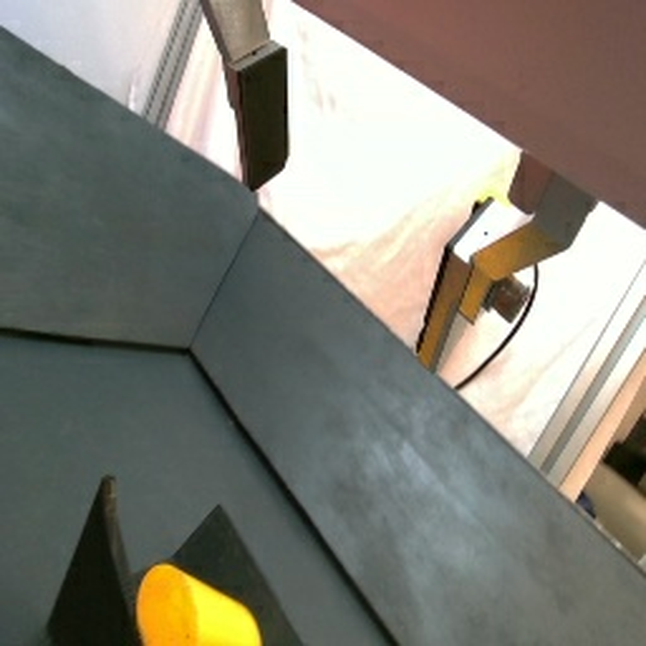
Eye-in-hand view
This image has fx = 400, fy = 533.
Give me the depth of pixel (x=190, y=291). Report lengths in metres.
approximately 0.502 metres
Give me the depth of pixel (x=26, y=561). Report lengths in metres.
approximately 0.222 metres
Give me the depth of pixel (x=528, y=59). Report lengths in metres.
approximately 0.057 metres
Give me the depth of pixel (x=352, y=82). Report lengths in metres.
approximately 0.672 metres
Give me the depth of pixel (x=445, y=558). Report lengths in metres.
approximately 0.366 metres
